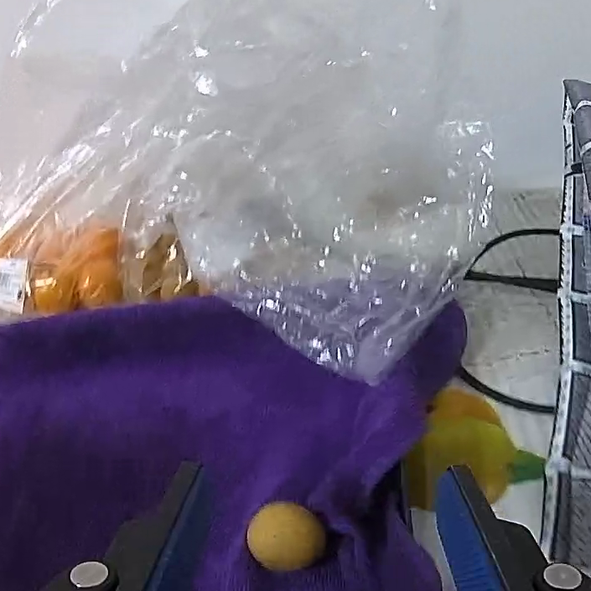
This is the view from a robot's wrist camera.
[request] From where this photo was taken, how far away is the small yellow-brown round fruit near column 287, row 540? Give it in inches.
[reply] About 6.2 in.
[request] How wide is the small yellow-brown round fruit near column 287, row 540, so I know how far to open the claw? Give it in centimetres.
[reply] About 2.6 cm.
